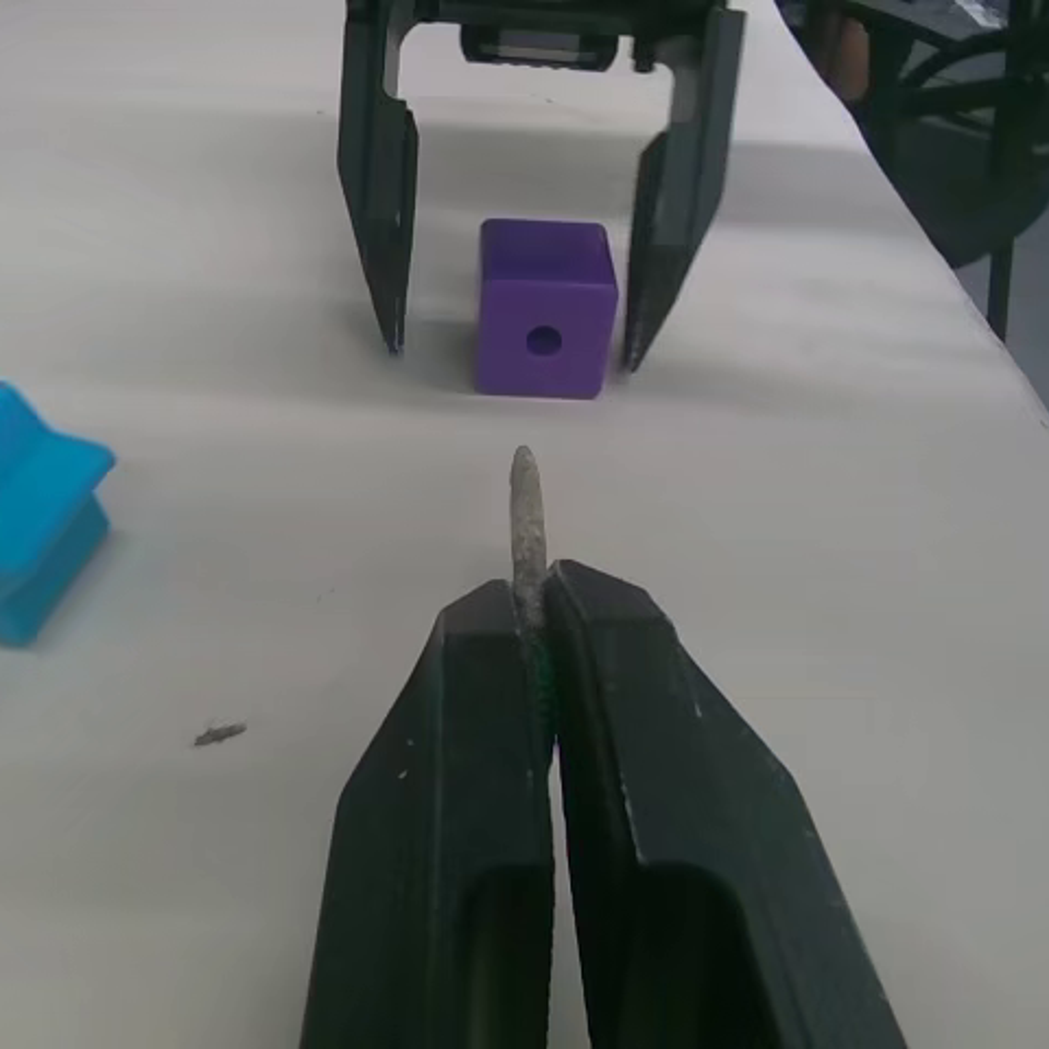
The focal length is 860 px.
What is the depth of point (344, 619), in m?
0.138
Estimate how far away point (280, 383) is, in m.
0.184
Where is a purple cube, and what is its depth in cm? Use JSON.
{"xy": [547, 272], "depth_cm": 17.2}
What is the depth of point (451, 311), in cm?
20.7
